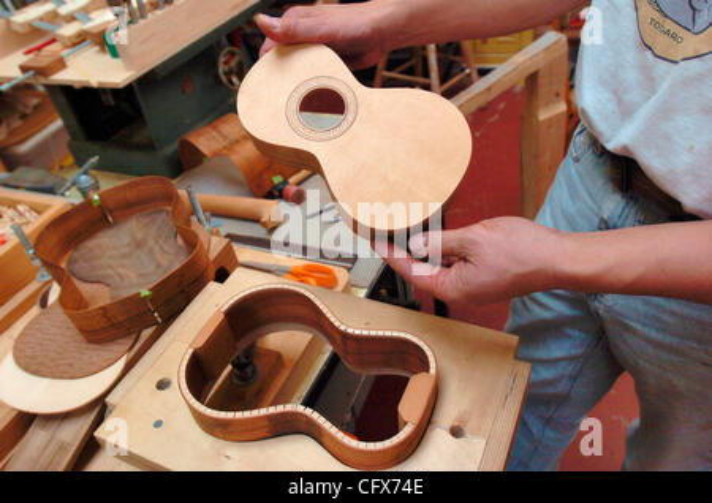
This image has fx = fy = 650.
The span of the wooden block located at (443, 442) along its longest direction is 36.7 cm.
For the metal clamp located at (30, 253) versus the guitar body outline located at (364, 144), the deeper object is the metal clamp.
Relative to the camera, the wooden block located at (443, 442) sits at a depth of 55.1 cm.
